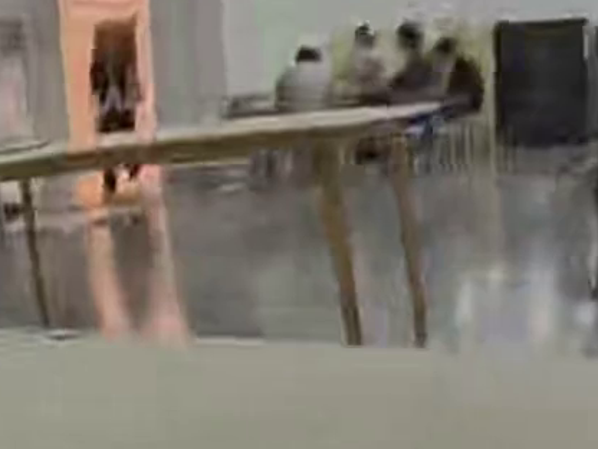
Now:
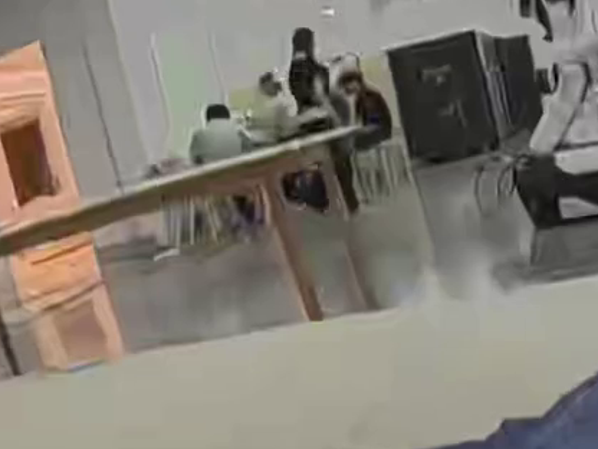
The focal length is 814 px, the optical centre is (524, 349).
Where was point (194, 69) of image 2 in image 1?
[296, 4]
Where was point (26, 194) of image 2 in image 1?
[109, 96]
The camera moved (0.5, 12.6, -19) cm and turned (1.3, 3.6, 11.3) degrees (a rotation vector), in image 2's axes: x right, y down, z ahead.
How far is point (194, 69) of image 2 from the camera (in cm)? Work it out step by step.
Match in image 1: (296, 4)
Lens distortion: too large to triangulate
Estimated depth ~ 749.8 cm
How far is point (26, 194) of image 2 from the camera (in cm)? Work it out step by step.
Match in image 1: (109, 96)
Lens distortion: too large to triangulate
Estimated depth ~ 711.6 cm
